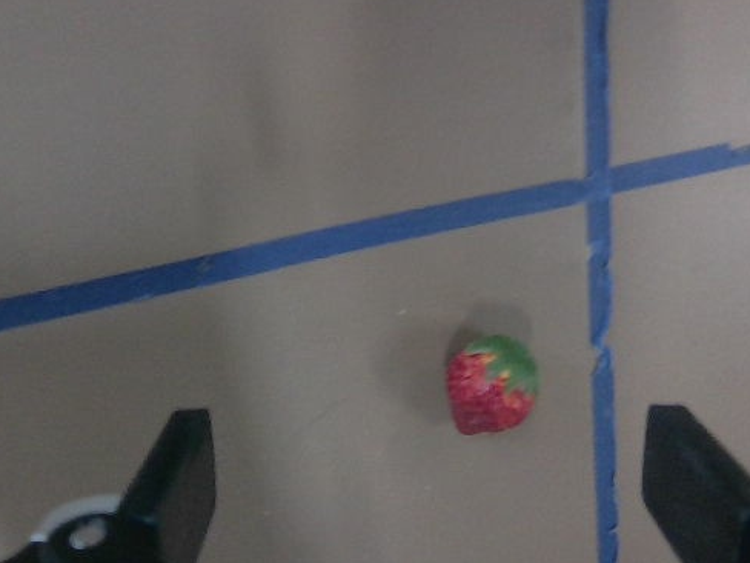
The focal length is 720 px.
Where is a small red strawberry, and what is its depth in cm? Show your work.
Position in the image: (494, 382)
Edges: (483, 337), (502, 429)
Apparent span = sqrt((502 - 483)^2 + (429 - 337)^2) = 94 px
True span ≈ 3.1 cm
Distance from the camera = focal length * true span / apparent span = 720 * 3.1 / 94 = 23.7 cm
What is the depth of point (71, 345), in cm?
22.6
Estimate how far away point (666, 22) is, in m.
0.247
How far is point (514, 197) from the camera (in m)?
0.249
